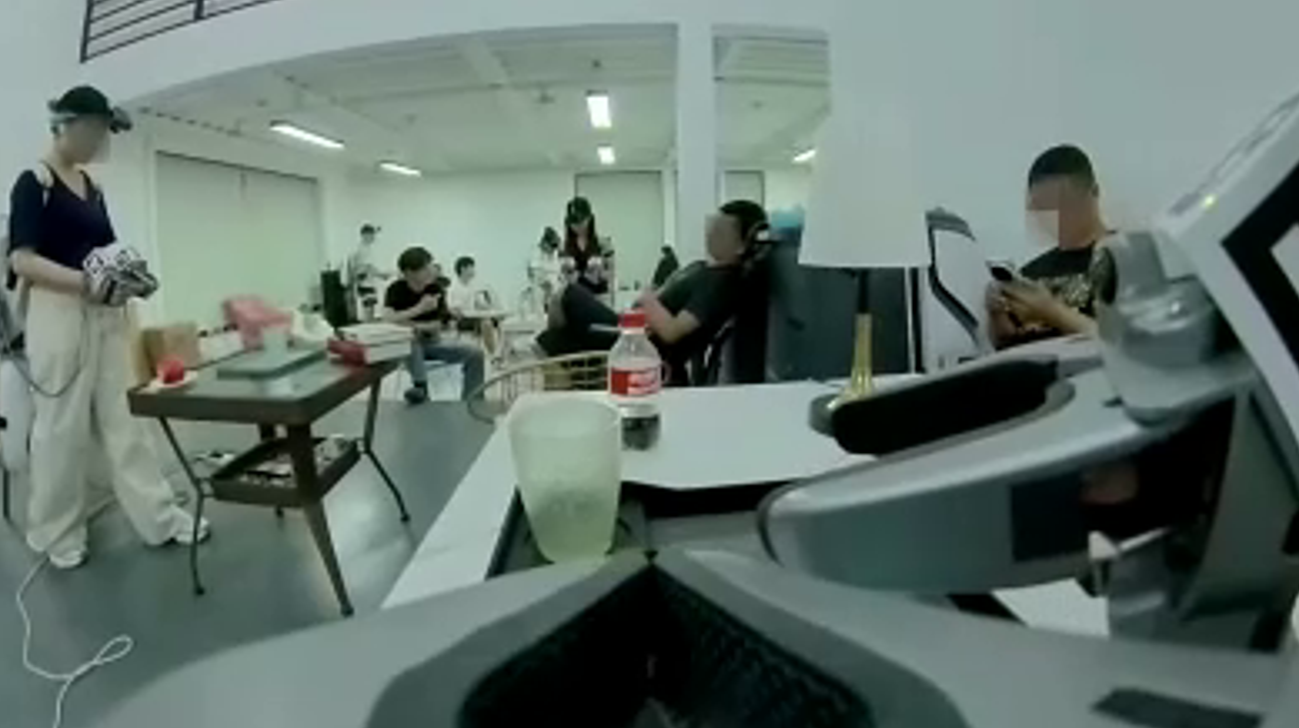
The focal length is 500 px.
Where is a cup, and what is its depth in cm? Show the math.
Position in the image: (566, 479)
Opposite edges: (515, 477), (619, 477)
Apparent span = 619 - 515 = 104 px
Actual span ≈ 7.0 cm
Depth = focal length · actual span / apparent span = 500 · 7.0 / 104 = 33.7 cm
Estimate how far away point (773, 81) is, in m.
4.209
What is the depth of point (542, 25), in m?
2.917
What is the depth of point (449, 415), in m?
3.024
